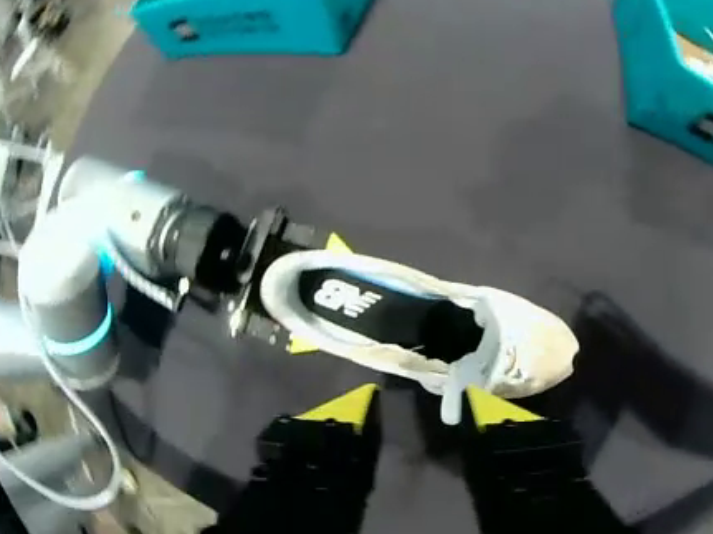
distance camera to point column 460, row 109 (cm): 38
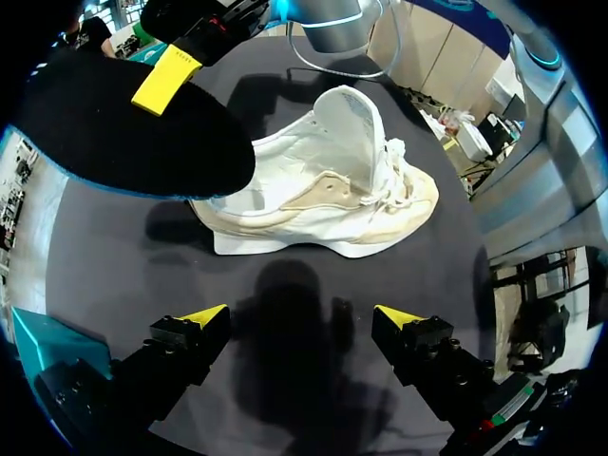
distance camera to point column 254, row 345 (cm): 19
